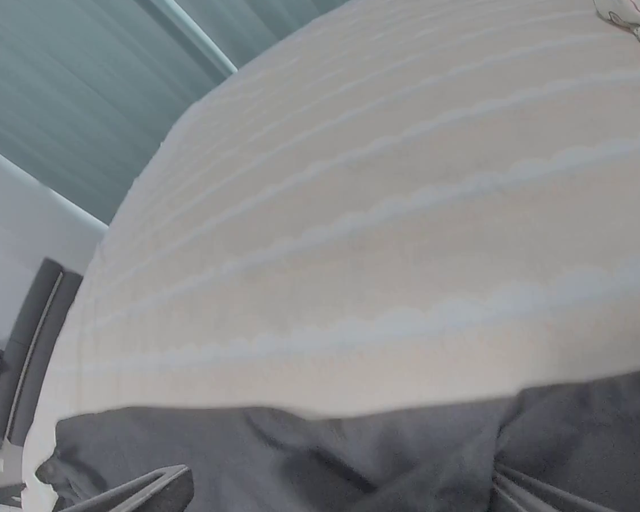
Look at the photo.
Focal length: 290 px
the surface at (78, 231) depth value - 181.4cm.
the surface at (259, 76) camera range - 68.4cm.
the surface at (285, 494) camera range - 10.4cm.
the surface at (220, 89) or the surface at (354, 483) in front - The surface at (354, 483).
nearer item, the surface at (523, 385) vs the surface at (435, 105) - The surface at (523, 385).
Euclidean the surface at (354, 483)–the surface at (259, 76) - 81.1cm.
